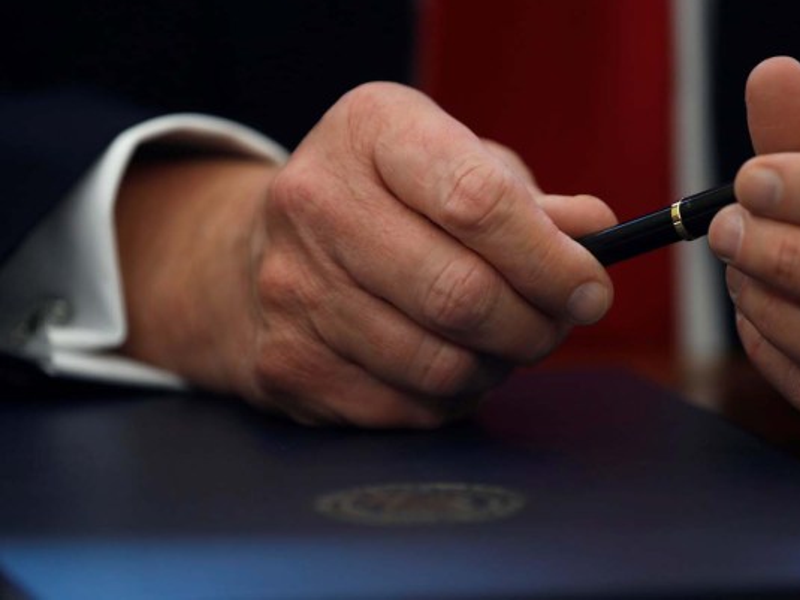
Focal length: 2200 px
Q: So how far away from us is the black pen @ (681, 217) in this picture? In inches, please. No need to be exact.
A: 23
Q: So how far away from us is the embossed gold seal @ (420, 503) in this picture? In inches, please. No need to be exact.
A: 22
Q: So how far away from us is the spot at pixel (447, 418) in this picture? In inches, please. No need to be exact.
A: 26
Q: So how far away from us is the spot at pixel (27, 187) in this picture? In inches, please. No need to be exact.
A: 30
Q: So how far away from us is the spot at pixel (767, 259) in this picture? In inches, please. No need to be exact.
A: 23
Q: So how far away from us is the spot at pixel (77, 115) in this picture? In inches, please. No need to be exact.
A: 31
